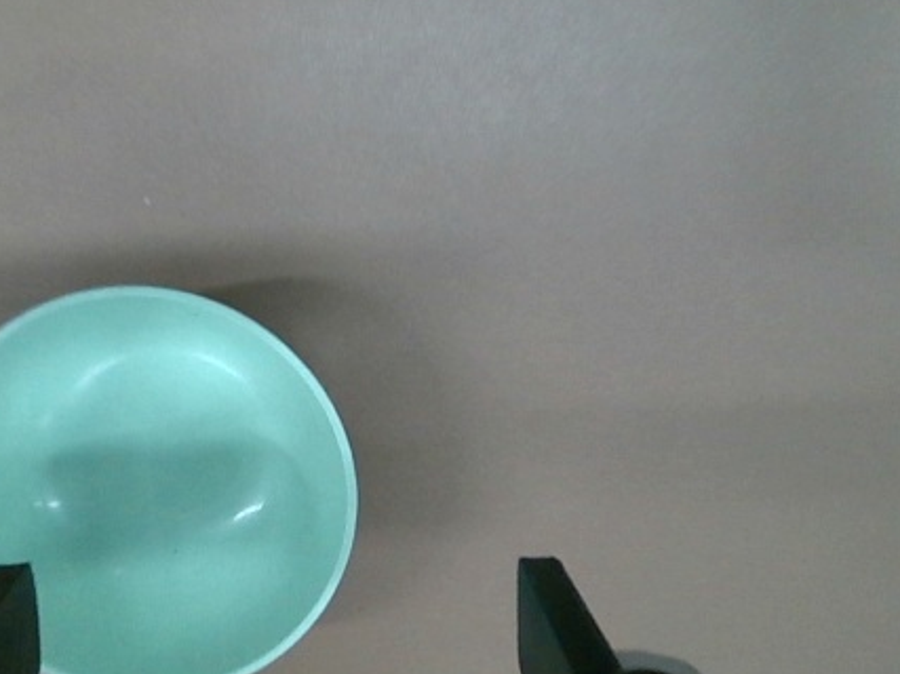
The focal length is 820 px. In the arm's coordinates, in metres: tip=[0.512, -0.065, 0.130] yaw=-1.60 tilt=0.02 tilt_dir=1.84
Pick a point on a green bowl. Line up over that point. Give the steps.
Green bowl: pixel (138, 487)
Spot straight below the gripper: (304, 411)
Offset right in the picture ≈ -0.063 m
Offset up in the picture ≈ -0.033 m
Picture right, in the arm's axes = (cos(yaw), sin(yaw)) = (cos(-1.60), sin(-1.60)) = (-0.029, -1.000)
Picture up, in the arm's axes = (-sin(yaw), cos(yaw)) = (1.000, -0.029)
Move = offset right × picture right + offset up × picture up = -0.063 × (-0.029, -1.000) + (-0.033) × (1.000, -0.029) = (-0.031, 0.064) m
New position = tip + move = (0.512, -0.065) + (-0.031, 0.064) = (0.481, -0.001) m
Distance to move = √((-0.031)² + 0.064²) = 0.071 m
Already lined up (within 0.02 m)? 0.071 ≥ 0.02, so no
